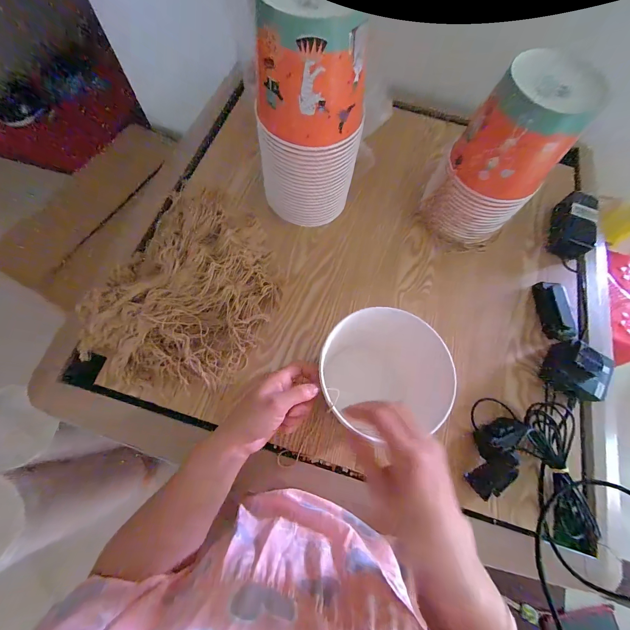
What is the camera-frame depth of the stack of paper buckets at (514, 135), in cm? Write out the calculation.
Edge pixels: (577, 58), (443, 236)
True span across the line of sight ≈ 36.4 cm
Span in pixels = √((577 − 443)² + (236 − 58)²) = 223 px
Focal length ≈ 290 px
Depth = focal length × true span / span in pixels = 290 × 36.4 / 223 = 47.3 cm
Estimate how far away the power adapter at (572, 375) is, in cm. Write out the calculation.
Edge pixels: (544, 357), (609, 382)
True span across the line of sight ≈ 11.5 cm
Span in pixels = √((609 − 544)² + (382 − 357)²) = 70 px
Depth = focal length × true span / span in pixels = 290 × 11.5 / 70 = 47.6 cm
